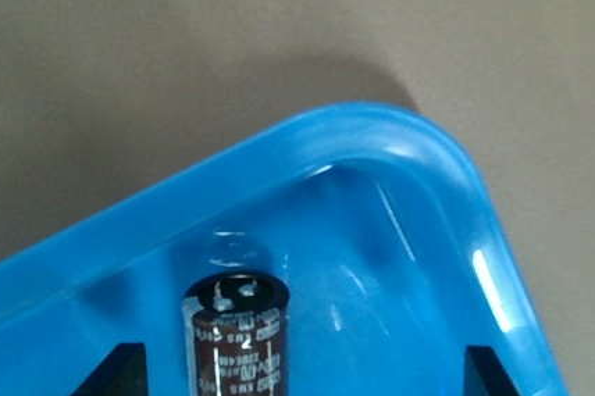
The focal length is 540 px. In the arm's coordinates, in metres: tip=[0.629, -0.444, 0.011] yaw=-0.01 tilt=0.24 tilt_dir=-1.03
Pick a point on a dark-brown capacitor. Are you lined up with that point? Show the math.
Dark-brown capacitor: at (239, 366)
Going straight down, the gripper lands at: (302, 346)
Offset right in the image ~ -0.018 m
Offset up in the image ~ 0.014 m (measured in the arm's xy plane; from this camera angle, the point appears below the landing spot)
Image right, in the arm's axes = (cos(yaw), sin(yaw)) = (cos(-0.01), sin(-0.01)) = (1.000, -0.010)
Image up, in the arm's axes = (-sin(yaw), cos(yaw)) = (0.010, 1.000)
Move = offset right * image right + offset up * image up = -0.018 * (1.000, -0.010) + 0.014 * (0.010, 1.000) = (-0.018, 0.014) m
New position = tip + move = (0.629, -0.444) + (-0.018, 0.014) = (0.611, -0.430) m
Distance to move = sqrt((-0.018)**2 + 0.014**2) = 0.023 m
Lined up (within 0.02 m)? 0.023 >= 0.02, so no
